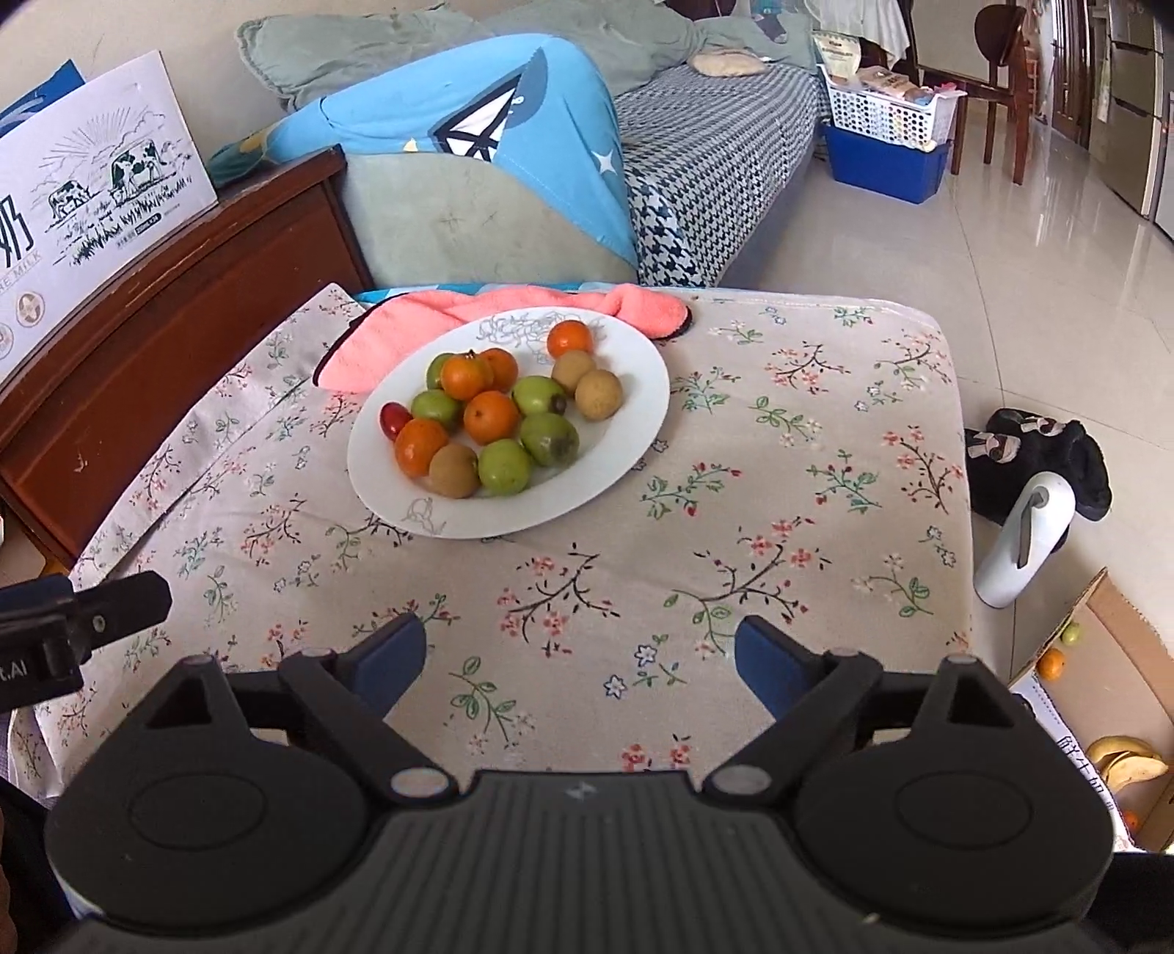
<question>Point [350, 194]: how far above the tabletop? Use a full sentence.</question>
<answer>Point [350, 194] is 11.0 cm above the tabletop.</answer>
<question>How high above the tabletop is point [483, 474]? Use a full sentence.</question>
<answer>Measured up from the tabletop, point [483, 474] is at 2.4 cm.</answer>
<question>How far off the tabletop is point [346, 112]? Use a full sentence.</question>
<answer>Relative to the tabletop, the height of point [346, 112] is 20.7 cm.</answer>
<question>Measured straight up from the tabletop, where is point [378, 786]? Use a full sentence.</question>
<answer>Point [378, 786] is 15.6 cm above the tabletop.</answer>
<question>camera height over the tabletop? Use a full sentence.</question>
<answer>The camera is 21.5 cm above the tabletop.</answer>
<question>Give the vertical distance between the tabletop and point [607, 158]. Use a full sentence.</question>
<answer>Measured up from the tabletop, point [607, 158] is at 10.5 cm.</answer>
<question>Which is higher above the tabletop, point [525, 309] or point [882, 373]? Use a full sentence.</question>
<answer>Of point [525, 309] and point [882, 373], point [525, 309] is higher.</answer>
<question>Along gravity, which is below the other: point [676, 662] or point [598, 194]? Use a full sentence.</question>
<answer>The one that's lower is point [676, 662].</answer>
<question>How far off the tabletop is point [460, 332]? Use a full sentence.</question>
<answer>Point [460, 332] is 2.3 cm above the tabletop.</answer>
